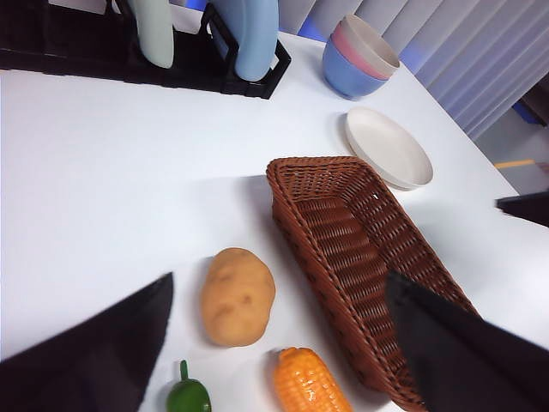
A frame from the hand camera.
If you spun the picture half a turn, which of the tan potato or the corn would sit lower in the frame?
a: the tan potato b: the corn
a
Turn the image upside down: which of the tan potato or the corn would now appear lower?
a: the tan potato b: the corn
a
